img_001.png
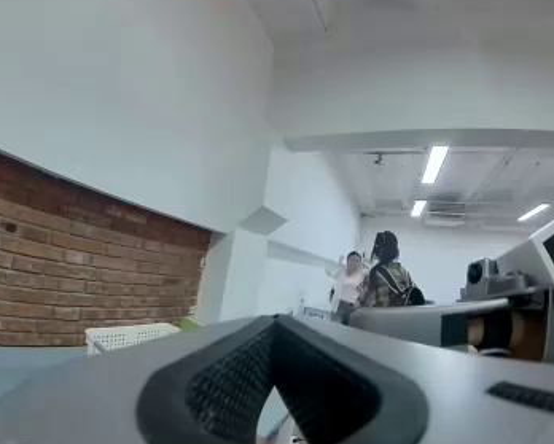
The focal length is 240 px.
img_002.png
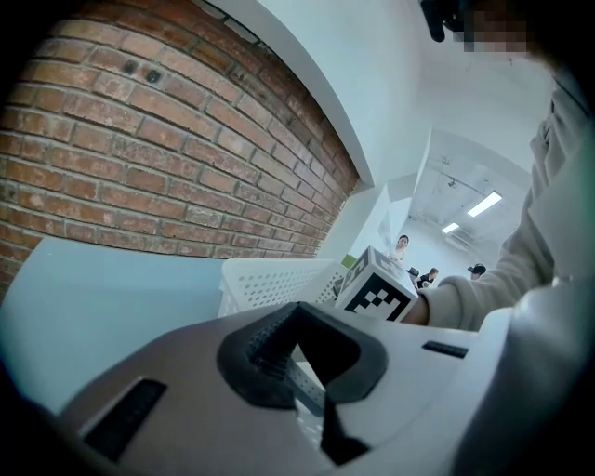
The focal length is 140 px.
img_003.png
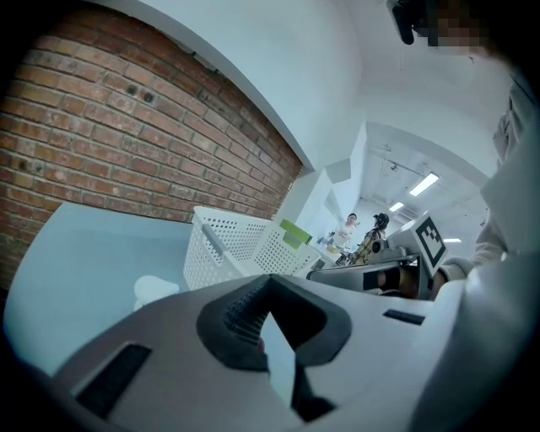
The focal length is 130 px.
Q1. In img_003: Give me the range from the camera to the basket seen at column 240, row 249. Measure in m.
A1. 0.47

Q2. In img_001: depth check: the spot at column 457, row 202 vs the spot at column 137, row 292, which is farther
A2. spot at column 457, row 202

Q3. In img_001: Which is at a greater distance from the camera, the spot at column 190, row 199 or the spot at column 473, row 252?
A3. spot at column 473, row 252

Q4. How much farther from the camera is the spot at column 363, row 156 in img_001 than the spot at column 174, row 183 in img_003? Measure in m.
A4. 3.07

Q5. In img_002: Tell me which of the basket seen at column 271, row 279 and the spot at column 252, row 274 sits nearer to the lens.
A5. spot at column 252, row 274

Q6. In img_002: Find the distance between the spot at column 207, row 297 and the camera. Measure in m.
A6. 0.32

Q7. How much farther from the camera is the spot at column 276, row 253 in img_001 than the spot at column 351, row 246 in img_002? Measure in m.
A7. 1.65

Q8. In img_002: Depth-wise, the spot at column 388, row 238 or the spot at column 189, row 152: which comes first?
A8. spot at column 189, row 152

